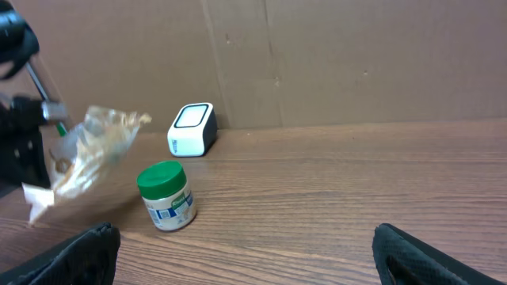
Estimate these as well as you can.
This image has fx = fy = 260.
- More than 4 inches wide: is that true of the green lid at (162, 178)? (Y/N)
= N
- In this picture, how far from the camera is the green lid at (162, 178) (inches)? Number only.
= 14
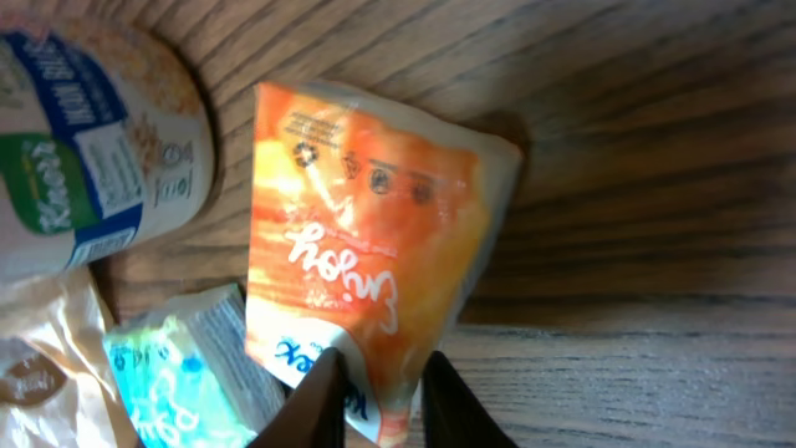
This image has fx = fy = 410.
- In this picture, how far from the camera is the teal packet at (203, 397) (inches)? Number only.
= 5
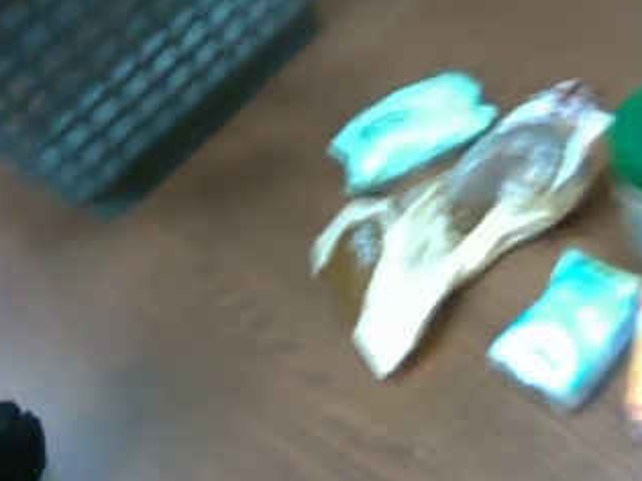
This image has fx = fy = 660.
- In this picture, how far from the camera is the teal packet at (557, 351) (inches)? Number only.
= 13
